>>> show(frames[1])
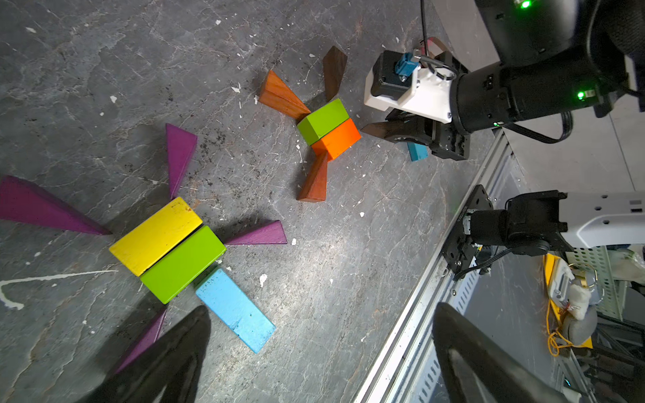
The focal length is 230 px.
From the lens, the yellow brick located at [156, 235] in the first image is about 18.3 cm away.
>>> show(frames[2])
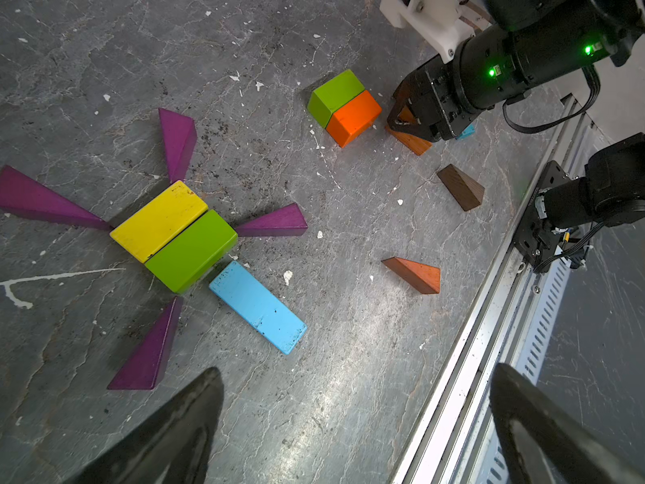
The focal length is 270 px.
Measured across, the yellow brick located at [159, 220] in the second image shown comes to 3.1 cm.
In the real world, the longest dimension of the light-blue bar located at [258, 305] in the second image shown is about 8.6 cm.
